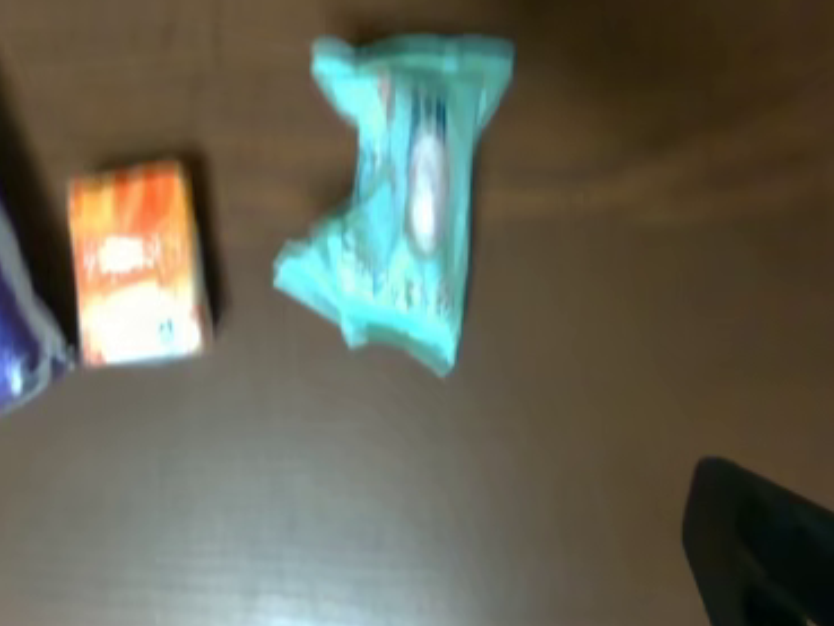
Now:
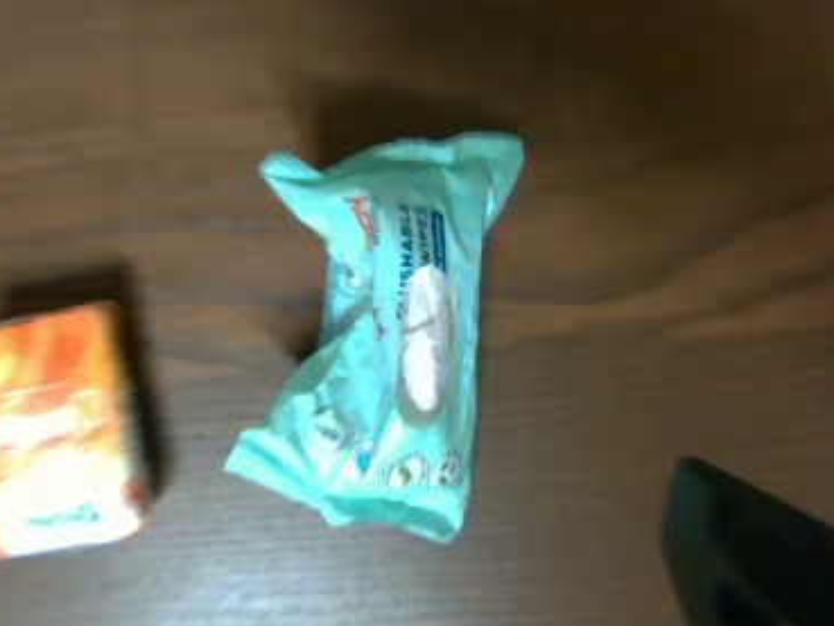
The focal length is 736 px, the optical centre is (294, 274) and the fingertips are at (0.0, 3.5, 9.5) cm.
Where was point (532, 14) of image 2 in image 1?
out of view
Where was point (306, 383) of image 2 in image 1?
[337, 229]
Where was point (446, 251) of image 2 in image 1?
[446, 133]
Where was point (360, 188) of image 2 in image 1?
[383, 73]
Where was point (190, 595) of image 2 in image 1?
[242, 407]
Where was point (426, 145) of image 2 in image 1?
[437, 40]
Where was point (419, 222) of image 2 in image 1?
[426, 106]
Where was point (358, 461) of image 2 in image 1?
[373, 287]
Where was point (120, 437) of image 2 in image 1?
[191, 274]
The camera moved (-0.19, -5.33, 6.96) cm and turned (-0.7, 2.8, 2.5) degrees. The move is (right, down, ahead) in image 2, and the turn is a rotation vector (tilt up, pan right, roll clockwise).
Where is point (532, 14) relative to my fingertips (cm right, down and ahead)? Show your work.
In image 1: out of view, so can't triangulate
Depth by eye ≈ 24.1 cm
Right of the camera = (x − centre x) × depth ÷ focal length = (532 − 294) × 24.1 ÷ 736 = 7.8 cm
Down from the camera = (y − centre y) × depth ÷ focal length = (14 − 274) × 24.1 ÷ 736 = -8.5 cm
From the fingertips = (right, down, depth) − fingertips = (7.8, -8.5, 24.1) − (0.0, 3.5, 9.5) = (7.8, -12.0, 14.6) cm
Between the fingers? no
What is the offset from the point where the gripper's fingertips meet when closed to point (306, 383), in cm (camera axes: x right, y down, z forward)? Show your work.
In image 1: (337, 229)
Lens distortion: small
With the camera's turn undone = (337, 229) rotated by (0.7, -2.8, -2.5) degrees = (299, 219)
Shift in y = 219 − 383 = -164 px
Pixels from centre = 219 − 274 = -55 px
Depth = (focal length × move down − pixels from centre × move ahead) ÷ shift = (736 × (-5.33) − (-55) × 6.96) ÷ (-164) = (-3922.88 − (-382.8)) ÷ (-164) = -3540.08 ÷ (-164) = 21.6 cm
Right of the camera = (x − centre x) × depth ÷ focal length = (306 − 294) × 21.6 ÷ 736 = 0.4 cm
Down from the camera = (y − centre y) × depth ÷ focal length = (383 − 274) × 21.6 ÷ 736 = 3.2 cm
From the fingertips = (right, down, depth) − fingertips = (0.4, 3.2, 21.6) − (0.0, 3.5, 9.5) = (0.4, -0.3, 12.1) cm
Between the fingers? no
